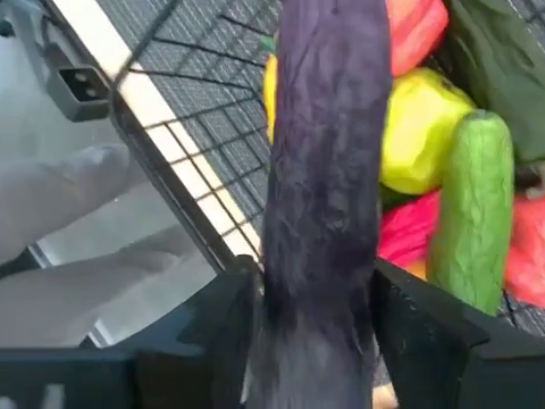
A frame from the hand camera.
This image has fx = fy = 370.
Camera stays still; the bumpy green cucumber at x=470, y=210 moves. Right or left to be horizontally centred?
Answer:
left
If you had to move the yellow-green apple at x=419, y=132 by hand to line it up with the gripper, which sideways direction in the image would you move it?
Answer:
left
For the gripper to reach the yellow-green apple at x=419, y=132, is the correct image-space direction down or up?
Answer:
up
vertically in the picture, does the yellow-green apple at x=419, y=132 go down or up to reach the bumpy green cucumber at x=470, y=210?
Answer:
down
